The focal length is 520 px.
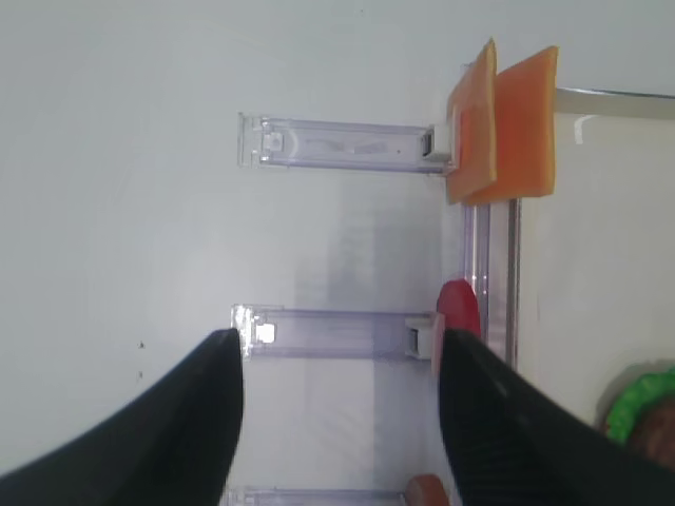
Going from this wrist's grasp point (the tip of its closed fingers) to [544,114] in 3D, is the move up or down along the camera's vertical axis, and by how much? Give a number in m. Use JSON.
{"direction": "up", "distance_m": 0.093}

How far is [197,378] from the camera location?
91mm

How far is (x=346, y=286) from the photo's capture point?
38.1 cm

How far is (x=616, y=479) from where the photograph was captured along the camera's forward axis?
0.207 feet

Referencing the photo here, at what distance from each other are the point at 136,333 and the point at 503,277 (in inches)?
10.62

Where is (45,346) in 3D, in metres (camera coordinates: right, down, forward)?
(-0.205, 0.081, 0.365)

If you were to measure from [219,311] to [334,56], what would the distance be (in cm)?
20.7

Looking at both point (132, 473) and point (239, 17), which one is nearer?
point (132, 473)

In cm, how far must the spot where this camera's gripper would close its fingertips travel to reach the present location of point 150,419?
5.1

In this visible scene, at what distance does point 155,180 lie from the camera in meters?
0.376

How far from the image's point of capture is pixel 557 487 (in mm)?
62

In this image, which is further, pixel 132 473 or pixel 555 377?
pixel 555 377

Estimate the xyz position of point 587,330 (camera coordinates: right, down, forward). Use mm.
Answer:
(187, 76, 391)

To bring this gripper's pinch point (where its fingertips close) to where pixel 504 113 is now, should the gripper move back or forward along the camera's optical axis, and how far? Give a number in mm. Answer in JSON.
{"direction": "forward", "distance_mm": 196}

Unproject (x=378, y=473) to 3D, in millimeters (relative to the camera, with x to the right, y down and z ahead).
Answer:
(28, 176, 376)

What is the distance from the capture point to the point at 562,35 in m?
0.397

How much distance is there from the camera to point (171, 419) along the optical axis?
7.9 cm

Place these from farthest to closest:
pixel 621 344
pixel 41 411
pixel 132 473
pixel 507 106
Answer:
pixel 621 344
pixel 41 411
pixel 507 106
pixel 132 473

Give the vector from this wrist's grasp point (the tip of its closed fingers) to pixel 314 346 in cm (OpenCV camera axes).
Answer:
(-1.9, 5.7, 25.6)

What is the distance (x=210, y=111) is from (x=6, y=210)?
0.520 ft

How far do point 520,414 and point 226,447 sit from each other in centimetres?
5.8

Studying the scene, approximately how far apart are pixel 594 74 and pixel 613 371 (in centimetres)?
22.5

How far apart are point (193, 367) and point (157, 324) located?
0.973ft

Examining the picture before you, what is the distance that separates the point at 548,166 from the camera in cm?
29.6

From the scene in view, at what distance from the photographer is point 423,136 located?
1.246 feet

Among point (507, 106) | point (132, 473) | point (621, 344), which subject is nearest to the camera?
point (132, 473)
